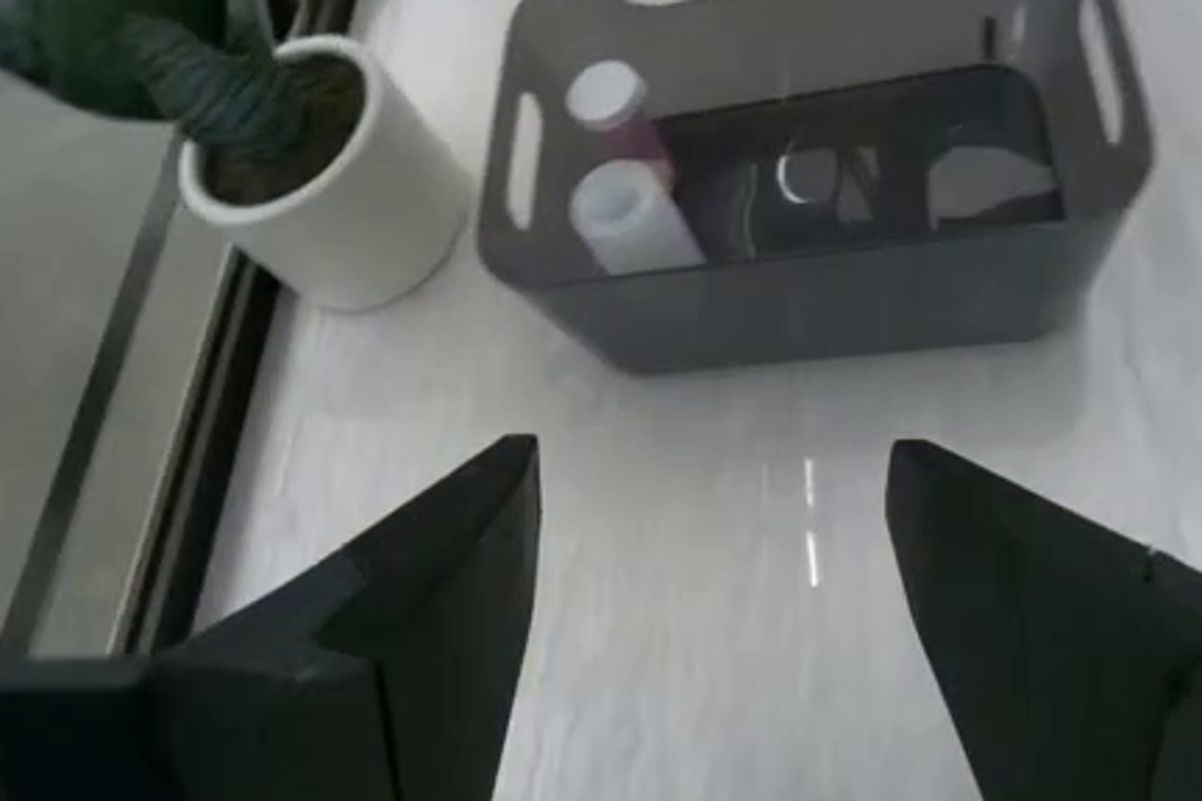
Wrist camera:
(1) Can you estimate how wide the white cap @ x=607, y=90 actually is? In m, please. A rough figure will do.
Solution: Maybe 0.03 meters.
